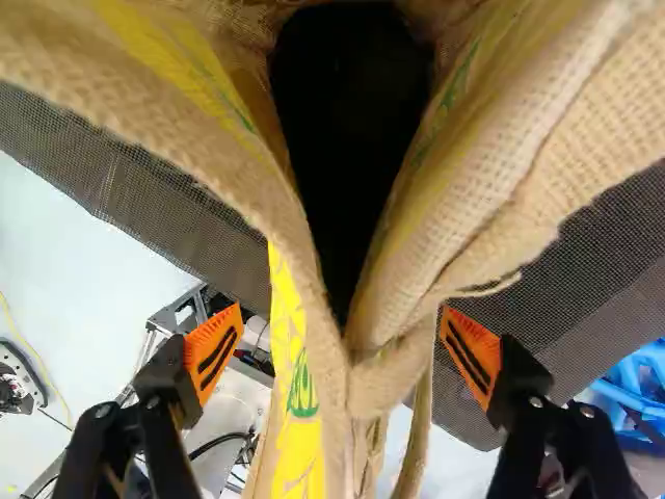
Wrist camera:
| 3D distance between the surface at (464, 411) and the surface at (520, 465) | 466mm |
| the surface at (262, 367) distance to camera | 651mm |
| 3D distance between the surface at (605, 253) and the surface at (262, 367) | 718mm |
